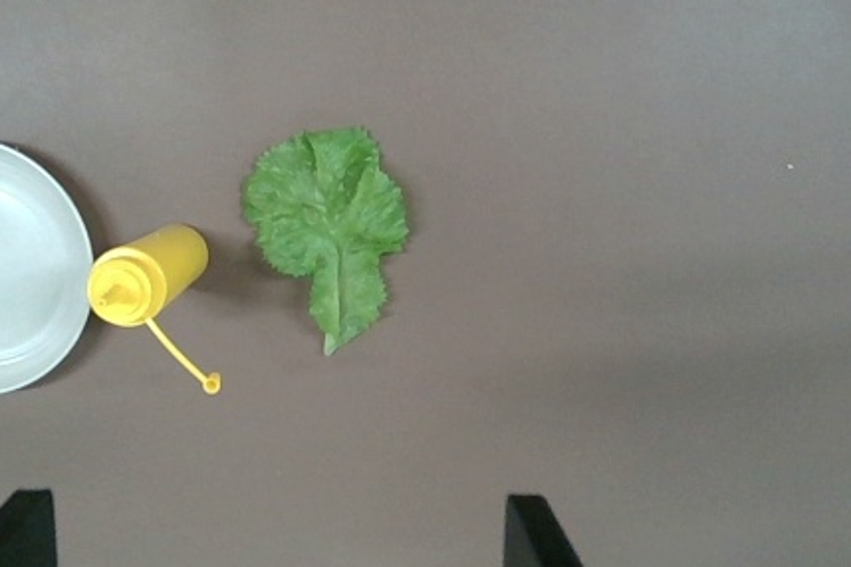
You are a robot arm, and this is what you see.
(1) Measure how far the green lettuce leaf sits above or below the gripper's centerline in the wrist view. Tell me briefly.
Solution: Offset is 2.6 cm up.
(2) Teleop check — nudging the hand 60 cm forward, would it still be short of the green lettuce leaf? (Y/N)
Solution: N
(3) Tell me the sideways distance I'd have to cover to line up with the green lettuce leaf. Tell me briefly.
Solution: Approximately 0.6 cm right.
